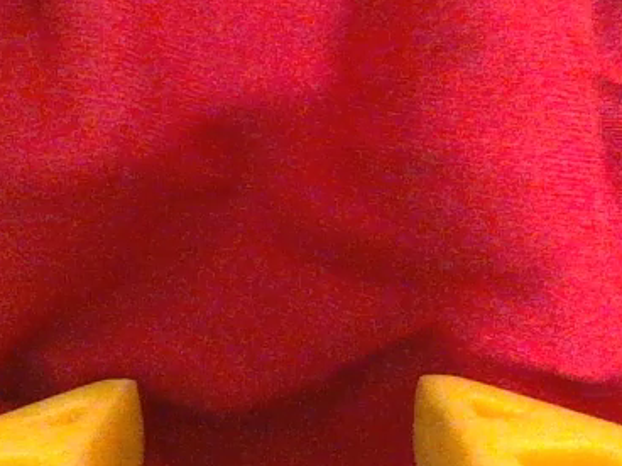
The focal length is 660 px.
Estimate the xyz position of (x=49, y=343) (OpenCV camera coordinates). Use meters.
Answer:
(-0.036, 0.015, 0.091)

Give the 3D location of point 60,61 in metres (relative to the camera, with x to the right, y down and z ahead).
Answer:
(-0.032, -0.022, 0.080)

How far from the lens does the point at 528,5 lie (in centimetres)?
8.3

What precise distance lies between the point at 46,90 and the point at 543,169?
6.6 centimetres

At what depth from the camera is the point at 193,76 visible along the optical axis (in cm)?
8.8

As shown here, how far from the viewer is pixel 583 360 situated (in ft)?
0.361

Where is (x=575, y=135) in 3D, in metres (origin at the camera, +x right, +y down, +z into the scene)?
(0.035, -0.013, 0.089)

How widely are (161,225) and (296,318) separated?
0.078ft

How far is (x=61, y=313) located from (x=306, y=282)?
34 millimetres

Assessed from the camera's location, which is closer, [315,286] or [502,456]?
[502,456]

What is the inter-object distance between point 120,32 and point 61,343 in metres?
0.044

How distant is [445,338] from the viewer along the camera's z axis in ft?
0.335

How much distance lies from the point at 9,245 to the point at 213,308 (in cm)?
2.9

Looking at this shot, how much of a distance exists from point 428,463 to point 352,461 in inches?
0.70

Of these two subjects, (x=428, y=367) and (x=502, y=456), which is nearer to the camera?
(x=502, y=456)

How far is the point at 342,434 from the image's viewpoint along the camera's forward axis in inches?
4.17

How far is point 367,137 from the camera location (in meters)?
0.091

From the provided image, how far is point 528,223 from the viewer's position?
92 millimetres

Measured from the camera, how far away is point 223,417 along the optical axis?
101 mm

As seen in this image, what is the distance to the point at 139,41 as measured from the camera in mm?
83
